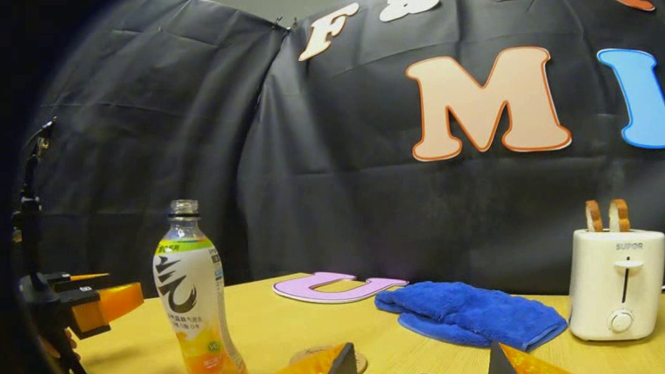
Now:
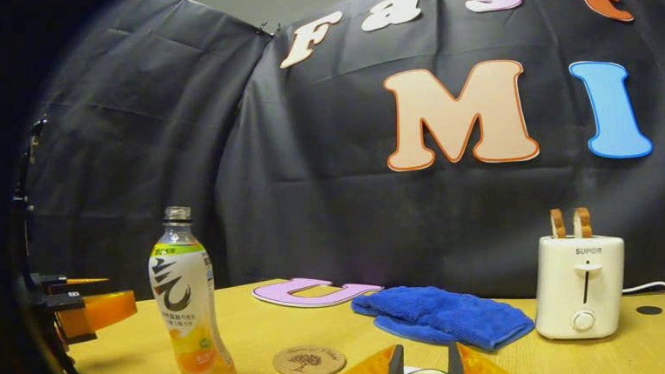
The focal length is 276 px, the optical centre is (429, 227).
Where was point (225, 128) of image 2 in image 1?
[244, 122]
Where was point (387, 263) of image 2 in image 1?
[413, 257]
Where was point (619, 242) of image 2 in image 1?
[660, 236]
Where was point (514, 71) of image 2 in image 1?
[541, 58]
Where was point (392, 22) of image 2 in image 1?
[411, 11]
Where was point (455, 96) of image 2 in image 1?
[481, 83]
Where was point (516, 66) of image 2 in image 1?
[543, 53]
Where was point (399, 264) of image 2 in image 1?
[425, 259]
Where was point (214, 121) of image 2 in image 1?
[233, 115]
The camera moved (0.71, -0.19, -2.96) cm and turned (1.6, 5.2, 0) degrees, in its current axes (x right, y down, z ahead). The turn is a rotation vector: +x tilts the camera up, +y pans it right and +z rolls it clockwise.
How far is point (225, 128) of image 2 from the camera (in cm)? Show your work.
Match in image 1: (244, 122)
Lens distortion: too large to triangulate
Depth ~ 88.6 cm
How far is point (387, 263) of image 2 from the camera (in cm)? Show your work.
Match in image 1: (413, 257)
Lens distortion: small
Corrected for the turn = (413, 257) rotated by (-1.6, -5.2, 0) degrees = (388, 265)
Disparity in y = 265 - 263 = 2 px, too small to triangulate
Depth ~ 81.6 cm
